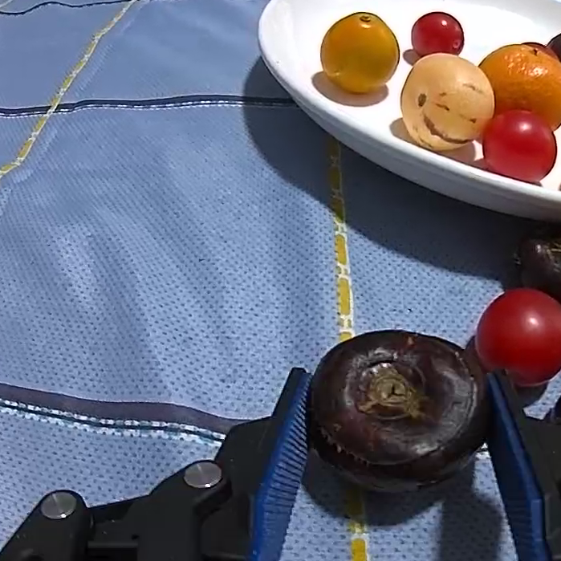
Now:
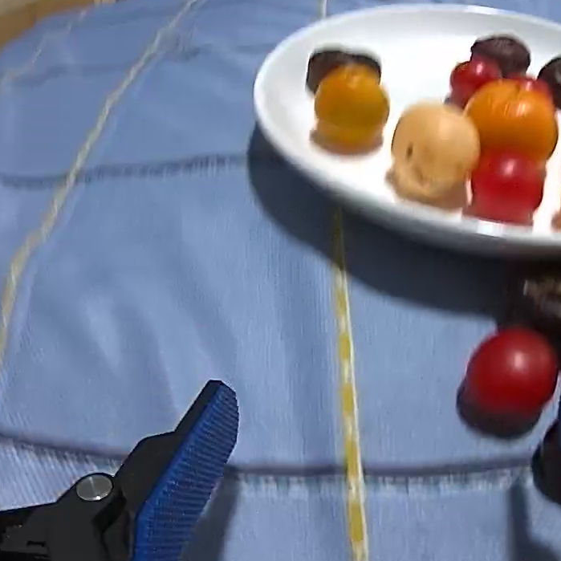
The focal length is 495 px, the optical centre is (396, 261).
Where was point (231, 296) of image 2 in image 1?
[220, 236]
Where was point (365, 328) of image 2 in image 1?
[365, 277]
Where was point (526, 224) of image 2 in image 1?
[538, 185]
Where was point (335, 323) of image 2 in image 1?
[333, 271]
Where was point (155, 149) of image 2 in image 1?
[144, 83]
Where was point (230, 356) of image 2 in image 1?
[217, 301]
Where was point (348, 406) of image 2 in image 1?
hidden
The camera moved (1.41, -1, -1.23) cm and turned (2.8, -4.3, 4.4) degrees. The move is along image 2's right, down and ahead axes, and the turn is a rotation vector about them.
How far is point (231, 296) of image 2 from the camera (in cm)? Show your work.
Same point in image 1: (220, 236)
Lens distortion: too large to triangulate
Estimated depth ≈ 18.6 cm
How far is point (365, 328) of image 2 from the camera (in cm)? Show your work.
Same point in image 1: (365, 277)
Lens distortion: small
Without the rotation = (365, 277) rotated by (-2.8, 4.3, -4.4) degrees = (404, 302)
Parallax in x = 404 - 365 = 39 px
Pixels from centre = 404 - 396 = 8 px
Depth = (focal length × move right - pixels from centre × move ahead) / parallax = (495 × 1.41 - 8 × (-1.23)) / 39 = (697.95 - (-9.84)) / 39 = 707.79 / 39 = 18.1 cm
